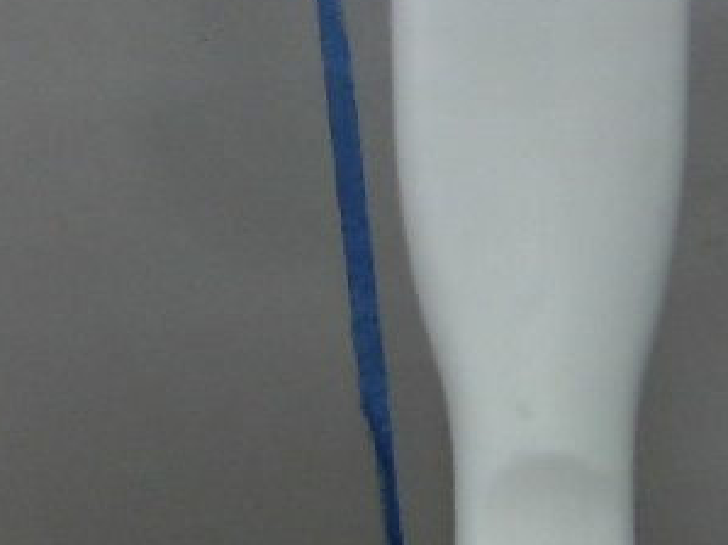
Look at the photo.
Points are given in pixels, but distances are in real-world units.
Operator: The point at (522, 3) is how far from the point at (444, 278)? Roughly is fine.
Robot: 3 centimetres
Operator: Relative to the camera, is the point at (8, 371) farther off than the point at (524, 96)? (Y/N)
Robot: Y
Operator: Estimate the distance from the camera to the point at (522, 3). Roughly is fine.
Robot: 13 centimetres
